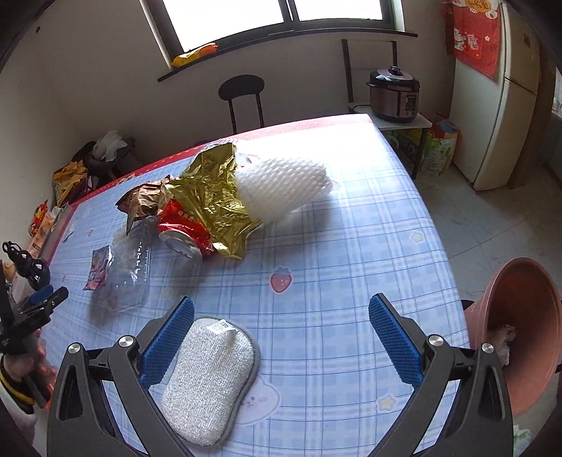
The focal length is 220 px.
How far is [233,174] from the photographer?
259 mm

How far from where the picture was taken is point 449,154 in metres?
1.07

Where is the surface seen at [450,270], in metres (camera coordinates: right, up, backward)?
(0.201, -0.043, -0.193)

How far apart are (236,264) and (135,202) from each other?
0.21 metres

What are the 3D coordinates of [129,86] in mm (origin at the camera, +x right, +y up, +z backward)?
(-880, 865, -807)

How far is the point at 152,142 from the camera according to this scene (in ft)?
3.75

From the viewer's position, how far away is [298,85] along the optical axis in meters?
1.04

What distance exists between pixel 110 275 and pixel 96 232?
0.819ft

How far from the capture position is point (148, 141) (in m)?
1.13

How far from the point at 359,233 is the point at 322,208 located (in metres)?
0.06

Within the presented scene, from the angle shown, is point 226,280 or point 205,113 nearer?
point 226,280

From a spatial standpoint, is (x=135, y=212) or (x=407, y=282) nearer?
(x=407, y=282)

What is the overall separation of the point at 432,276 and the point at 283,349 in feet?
0.60

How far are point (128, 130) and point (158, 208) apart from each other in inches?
48.83

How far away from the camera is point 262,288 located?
243 mm

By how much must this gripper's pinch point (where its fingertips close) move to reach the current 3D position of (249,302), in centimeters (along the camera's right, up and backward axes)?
(-3.5, -4.2, -10.7)

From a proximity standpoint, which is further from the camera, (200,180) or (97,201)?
(97,201)

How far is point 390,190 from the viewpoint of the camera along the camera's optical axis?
279 mm

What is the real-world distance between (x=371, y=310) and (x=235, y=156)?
0.828ft

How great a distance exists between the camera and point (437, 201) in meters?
1.07

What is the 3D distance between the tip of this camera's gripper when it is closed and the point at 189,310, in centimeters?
5.6

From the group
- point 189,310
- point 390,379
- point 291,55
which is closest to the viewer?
point 189,310

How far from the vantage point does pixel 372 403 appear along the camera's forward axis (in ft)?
0.47

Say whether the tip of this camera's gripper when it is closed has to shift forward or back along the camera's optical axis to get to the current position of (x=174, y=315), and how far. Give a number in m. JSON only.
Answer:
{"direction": "back", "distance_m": 0.040}

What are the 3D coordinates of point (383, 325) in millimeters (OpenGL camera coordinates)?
(50, -44, -90)

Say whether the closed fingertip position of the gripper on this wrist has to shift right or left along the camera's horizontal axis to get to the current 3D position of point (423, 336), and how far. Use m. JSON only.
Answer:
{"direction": "right", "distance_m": 0.058}

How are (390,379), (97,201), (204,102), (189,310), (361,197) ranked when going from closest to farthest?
1. (189,310)
2. (390,379)
3. (361,197)
4. (97,201)
5. (204,102)
